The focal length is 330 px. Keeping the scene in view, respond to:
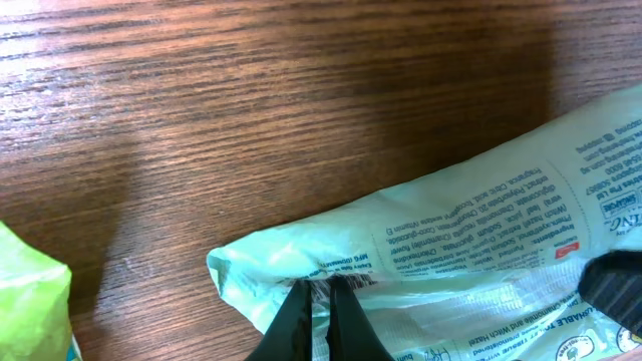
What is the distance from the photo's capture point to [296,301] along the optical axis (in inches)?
3.04

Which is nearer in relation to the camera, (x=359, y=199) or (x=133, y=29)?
(x=133, y=29)

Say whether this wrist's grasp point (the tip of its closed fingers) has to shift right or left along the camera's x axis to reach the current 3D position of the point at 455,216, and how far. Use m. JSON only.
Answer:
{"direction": "right", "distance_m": 0.035}

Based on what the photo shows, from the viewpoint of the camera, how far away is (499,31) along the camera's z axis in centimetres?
9.2

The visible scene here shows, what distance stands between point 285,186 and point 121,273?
0.159 feet

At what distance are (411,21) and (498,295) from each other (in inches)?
3.10

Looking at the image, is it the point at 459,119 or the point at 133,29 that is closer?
the point at 133,29

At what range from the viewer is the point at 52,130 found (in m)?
0.07

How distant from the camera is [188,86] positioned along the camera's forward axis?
0.243ft

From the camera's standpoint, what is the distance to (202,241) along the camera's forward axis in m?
0.09

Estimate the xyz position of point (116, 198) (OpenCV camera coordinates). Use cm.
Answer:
(-4.9, 0.4, 7.8)

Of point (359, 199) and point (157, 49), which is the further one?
point (359, 199)

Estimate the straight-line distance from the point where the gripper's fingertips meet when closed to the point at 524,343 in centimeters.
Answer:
6.3

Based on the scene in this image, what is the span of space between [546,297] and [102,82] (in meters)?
0.12

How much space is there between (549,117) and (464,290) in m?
0.07

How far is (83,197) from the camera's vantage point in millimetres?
76

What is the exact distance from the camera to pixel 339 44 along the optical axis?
0.08 metres

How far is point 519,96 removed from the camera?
0.10m

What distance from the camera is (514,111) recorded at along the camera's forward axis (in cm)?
10.4

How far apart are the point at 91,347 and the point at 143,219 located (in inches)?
1.67

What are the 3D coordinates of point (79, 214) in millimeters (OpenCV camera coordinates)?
(-58, 8, 77)

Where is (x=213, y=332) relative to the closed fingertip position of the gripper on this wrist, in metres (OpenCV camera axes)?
(-0.033, 0.013, 0.005)

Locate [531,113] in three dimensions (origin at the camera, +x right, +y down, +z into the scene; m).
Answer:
(0.069, -0.022, 0.106)
